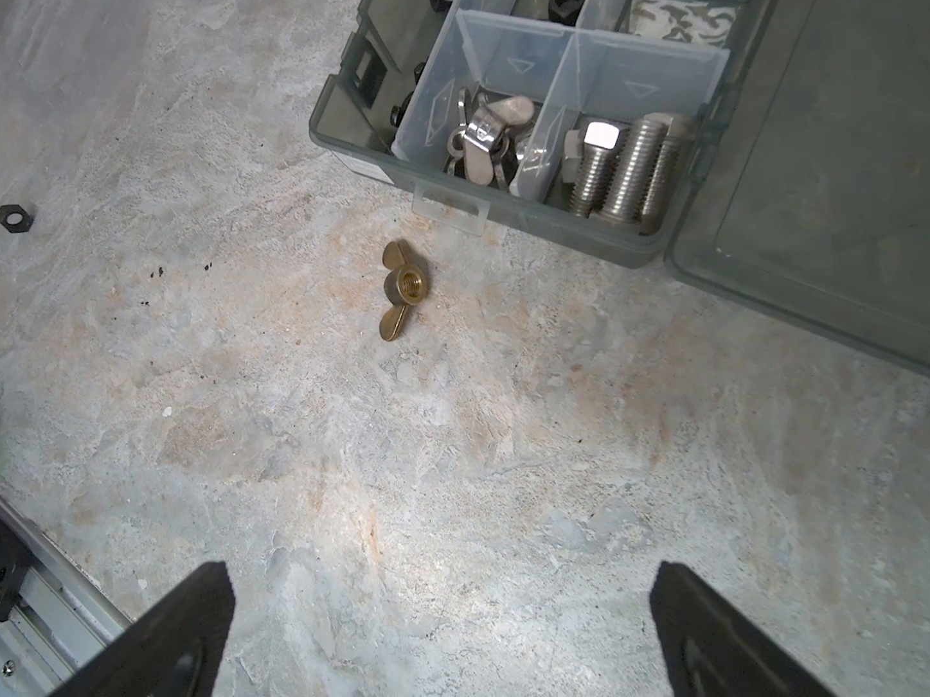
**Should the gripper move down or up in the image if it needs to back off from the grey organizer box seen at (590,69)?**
down

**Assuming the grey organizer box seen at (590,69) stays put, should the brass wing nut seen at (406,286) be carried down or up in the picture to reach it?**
up

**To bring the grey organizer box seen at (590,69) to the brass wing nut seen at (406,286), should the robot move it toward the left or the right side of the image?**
left

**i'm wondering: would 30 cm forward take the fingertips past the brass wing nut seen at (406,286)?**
yep

